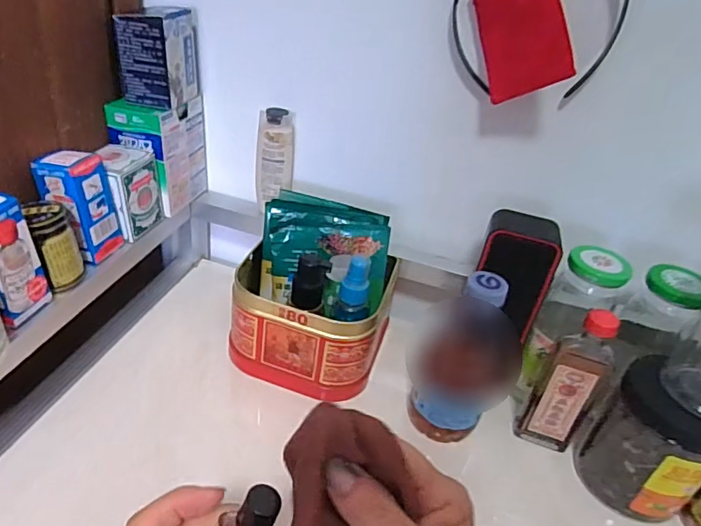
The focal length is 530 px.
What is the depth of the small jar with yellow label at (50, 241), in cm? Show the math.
Edge pixels: (38, 201), (70, 289)
True size: about 8.0 cm
Apparent size = sqrt((70 - 38)^2 + (289 - 201)^2) = 94 px
Depth = focal length * true size / apparent size = 530 * 8.0 / 94 = 45.1 cm
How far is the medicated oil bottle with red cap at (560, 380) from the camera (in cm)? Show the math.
Edge pixels: (605, 309), (538, 444)
True size: about 12.8 cm
Apparent size = sqrt((605 - 538)^2 + (444 - 309)^2) = 151 px
Depth = focal length * true size / apparent size = 530 * 12.8 / 151 = 44.9 cm
